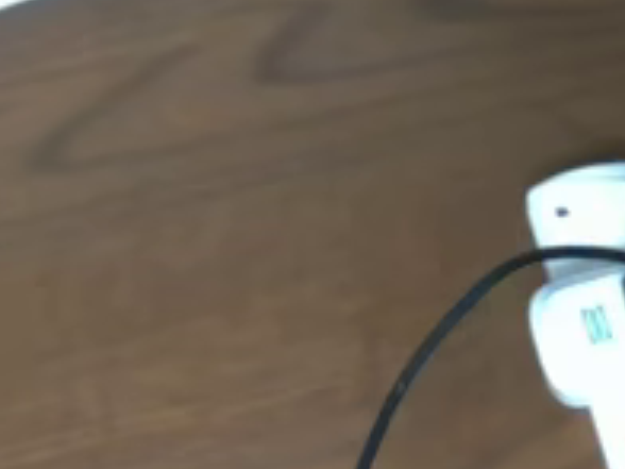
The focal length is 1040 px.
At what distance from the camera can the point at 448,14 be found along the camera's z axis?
55.4 cm

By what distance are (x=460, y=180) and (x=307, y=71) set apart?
105 mm

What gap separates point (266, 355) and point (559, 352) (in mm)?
151

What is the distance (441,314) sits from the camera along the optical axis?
494 mm

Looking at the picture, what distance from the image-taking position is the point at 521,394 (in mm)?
471

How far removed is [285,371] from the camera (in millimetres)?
500

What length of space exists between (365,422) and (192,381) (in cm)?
9.0

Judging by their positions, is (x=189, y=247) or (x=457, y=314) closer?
(x=457, y=314)

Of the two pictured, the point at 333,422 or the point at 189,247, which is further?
the point at 189,247

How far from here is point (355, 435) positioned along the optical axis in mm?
481

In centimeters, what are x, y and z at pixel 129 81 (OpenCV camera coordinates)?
(-10.2, -8.4, 58.4)

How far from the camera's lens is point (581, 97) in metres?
0.520

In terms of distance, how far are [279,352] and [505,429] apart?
0.115 metres

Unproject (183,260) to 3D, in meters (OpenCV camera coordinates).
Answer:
(-0.067, 0.014, 0.535)

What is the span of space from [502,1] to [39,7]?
0.266 m

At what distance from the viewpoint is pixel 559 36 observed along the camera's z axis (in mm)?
535

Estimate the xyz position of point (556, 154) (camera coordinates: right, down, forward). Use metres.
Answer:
(0.117, -0.037, 0.511)

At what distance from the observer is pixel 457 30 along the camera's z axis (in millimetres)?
550

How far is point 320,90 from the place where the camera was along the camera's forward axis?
0.554 meters

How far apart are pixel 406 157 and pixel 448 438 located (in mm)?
144
